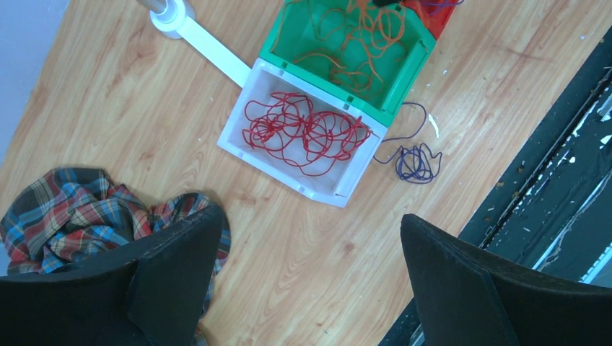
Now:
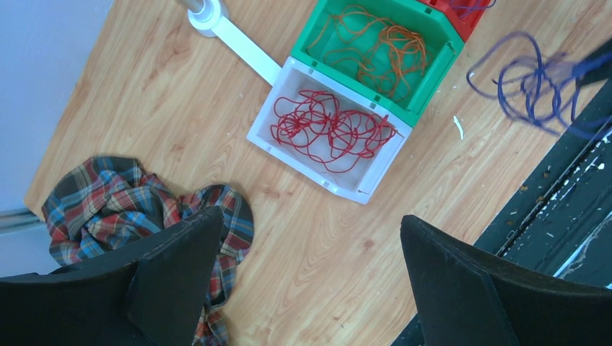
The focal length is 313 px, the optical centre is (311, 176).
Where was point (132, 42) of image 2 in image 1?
[92, 46]
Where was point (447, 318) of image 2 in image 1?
on the gripper
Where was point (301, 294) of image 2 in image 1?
[282, 302]
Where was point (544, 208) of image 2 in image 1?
[520, 203]
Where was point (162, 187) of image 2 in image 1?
[131, 198]
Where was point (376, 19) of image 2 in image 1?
[347, 17]
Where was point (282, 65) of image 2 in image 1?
[251, 66]
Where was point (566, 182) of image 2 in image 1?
[540, 176]
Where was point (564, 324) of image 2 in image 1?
on the gripper
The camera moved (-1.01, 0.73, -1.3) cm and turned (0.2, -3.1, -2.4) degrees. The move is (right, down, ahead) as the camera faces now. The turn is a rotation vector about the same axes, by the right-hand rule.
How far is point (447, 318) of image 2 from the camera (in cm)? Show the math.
Same point in image 1: it moves with the camera, so can't triangulate
Depth ≈ 9.4 cm
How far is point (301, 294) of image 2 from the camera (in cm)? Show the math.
Same point in image 1: (282, 302)
Lens distortion: small
With the camera's turn undone = (282, 302) rotated by (-0.2, 3.1, 2.4) degrees = (294, 302)
Disparity in y = 302 - 294 = 8 px, too small to triangulate
Depth ≈ 49.7 cm
